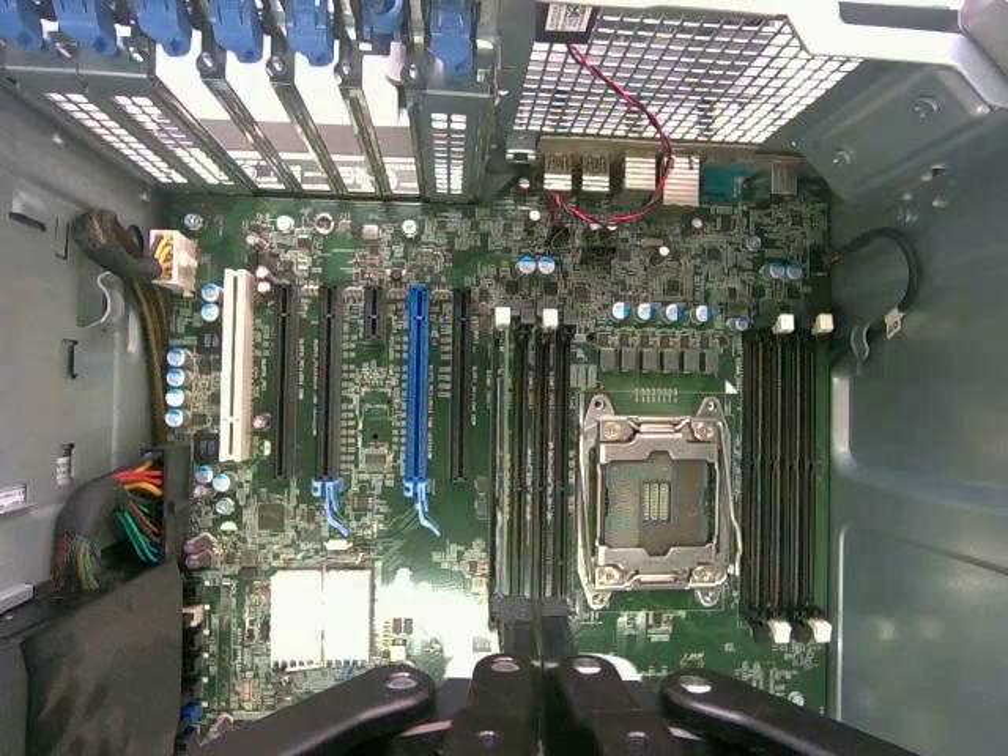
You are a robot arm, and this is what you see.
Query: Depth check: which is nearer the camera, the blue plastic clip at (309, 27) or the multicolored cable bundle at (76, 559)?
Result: Pretty sure it's the blue plastic clip.
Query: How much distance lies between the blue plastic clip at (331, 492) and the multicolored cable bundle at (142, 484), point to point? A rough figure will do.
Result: Around 76 millimetres.
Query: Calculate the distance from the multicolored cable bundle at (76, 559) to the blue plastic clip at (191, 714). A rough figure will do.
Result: roughly 109 millimetres
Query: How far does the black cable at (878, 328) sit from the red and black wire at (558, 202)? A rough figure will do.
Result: About 159 millimetres, straight-line.
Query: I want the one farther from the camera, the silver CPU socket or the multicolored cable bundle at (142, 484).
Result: The silver CPU socket is further away.
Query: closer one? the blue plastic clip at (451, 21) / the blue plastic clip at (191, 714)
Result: The blue plastic clip at (451, 21), I think.
